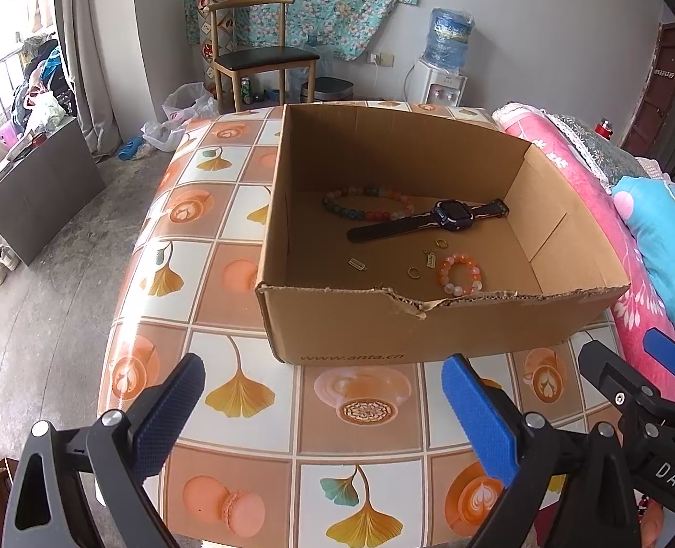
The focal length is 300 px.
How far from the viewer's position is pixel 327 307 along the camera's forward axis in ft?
0.469

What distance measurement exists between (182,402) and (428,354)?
0.600 feet

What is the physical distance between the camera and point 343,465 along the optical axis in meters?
0.182

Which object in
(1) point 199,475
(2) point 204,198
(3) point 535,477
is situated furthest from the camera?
(2) point 204,198

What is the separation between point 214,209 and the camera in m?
0.320

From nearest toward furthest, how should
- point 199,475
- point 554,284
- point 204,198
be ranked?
point 199,475
point 554,284
point 204,198

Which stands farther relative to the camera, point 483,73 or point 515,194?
point 483,73

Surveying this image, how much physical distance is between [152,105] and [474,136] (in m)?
1.588

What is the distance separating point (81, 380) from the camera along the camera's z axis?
1.862 ft

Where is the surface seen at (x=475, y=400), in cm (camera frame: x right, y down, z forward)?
(3.7, 3.3, 6.8)

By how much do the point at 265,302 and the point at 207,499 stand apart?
0.160m

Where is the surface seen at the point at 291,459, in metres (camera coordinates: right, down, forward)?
(-0.031, 0.133, 0.181)

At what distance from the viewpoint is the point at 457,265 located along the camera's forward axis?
0.295 metres

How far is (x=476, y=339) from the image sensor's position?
198mm

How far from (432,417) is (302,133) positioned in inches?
11.68

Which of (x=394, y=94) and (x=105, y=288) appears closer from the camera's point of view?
(x=105, y=288)

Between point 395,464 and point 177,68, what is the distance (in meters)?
1.897

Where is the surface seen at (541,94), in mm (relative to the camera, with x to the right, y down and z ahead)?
(1461, -1263, 1427)

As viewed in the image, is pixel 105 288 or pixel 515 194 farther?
pixel 105 288

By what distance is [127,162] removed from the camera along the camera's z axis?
1.153 metres

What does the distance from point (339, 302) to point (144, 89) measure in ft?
5.468

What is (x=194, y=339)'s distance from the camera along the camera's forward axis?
0.745 ft

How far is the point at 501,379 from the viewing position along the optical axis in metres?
0.229
